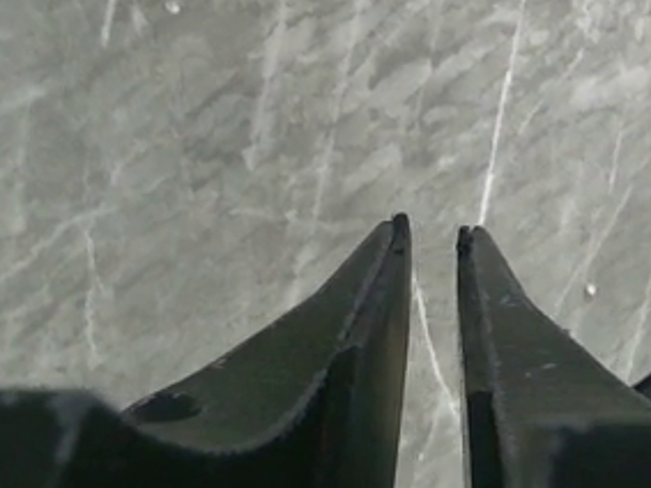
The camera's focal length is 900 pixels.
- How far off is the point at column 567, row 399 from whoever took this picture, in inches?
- Approximately 3.1 inches
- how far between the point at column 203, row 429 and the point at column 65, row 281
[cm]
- Approximately 22.7 centimetres
